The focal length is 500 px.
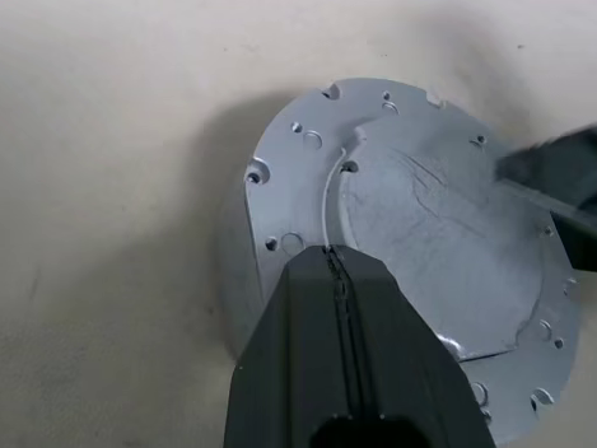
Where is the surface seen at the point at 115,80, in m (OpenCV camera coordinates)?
(-0.052, -0.041, 0.139)

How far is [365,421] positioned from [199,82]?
0.397ft

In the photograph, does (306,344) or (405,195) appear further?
(405,195)

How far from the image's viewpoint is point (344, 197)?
11.5 cm

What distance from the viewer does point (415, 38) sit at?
206 mm

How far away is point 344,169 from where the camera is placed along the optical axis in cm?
12.1

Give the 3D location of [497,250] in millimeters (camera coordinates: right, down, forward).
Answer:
(49, 6, 125)

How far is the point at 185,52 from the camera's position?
153 millimetres

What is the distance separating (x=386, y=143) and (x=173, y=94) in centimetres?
6.4

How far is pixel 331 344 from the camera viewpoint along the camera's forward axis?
0.213 feet

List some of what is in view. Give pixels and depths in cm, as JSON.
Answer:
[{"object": "lid", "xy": [425, 225], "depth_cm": 12.0}]

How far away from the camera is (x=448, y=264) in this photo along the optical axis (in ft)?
0.389

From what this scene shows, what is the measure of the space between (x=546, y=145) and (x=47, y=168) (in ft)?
0.442

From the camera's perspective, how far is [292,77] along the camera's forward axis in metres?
0.168

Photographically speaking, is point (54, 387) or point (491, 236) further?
point (491, 236)

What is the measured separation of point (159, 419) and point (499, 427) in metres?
0.074

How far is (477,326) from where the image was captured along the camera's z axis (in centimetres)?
11.5
